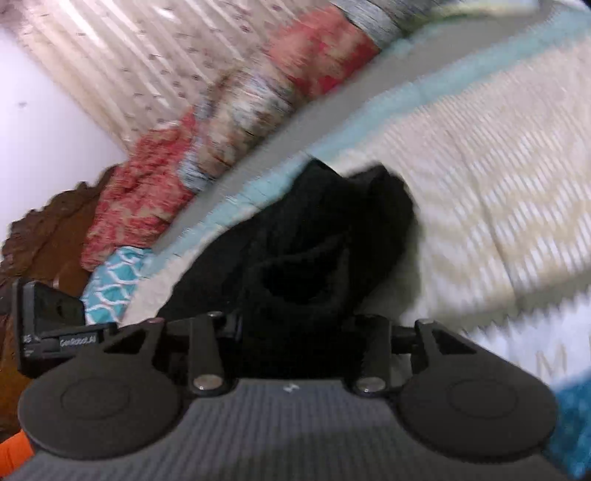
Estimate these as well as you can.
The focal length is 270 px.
The z-distance from the camera to the curtain located at x=129, y=56 is 951 mm.
Relative to the camera, the spot at pixel x=447, y=306 sits at a depth of 139 mm.
Between the curtain located at x=129, y=56 and the spot at pixel x=405, y=289, the distance is 1492 mm.
